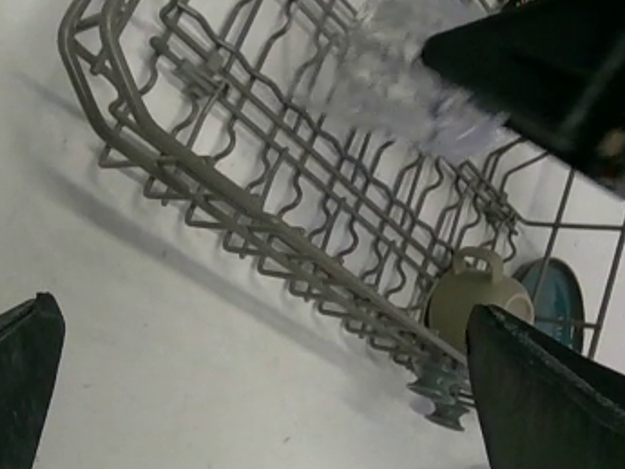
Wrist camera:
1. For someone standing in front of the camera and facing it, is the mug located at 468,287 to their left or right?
left
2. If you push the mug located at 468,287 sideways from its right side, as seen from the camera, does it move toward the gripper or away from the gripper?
toward the gripper
